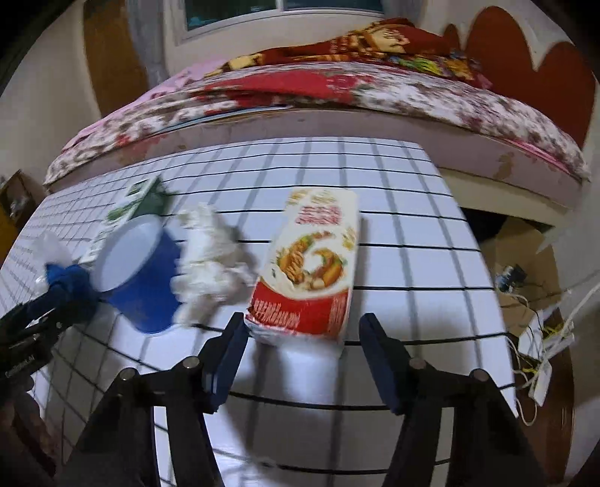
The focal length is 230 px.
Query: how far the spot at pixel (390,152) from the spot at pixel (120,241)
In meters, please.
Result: 0.312
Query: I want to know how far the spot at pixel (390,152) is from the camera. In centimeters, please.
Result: 26.6
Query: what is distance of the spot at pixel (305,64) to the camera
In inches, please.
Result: 22.7
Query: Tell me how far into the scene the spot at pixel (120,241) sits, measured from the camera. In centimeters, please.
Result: 13.2
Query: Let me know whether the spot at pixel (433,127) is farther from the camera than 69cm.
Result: nope
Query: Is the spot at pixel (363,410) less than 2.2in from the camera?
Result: nope
